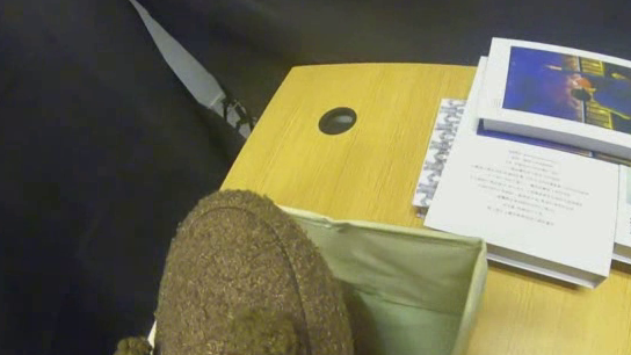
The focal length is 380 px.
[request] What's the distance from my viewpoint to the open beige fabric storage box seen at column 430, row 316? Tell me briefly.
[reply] It's 30.7 cm away.
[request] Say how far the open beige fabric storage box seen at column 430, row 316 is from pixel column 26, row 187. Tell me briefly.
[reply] Estimated: 73.0 cm.
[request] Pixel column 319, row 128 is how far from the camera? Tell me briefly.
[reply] 56.4 cm or so.
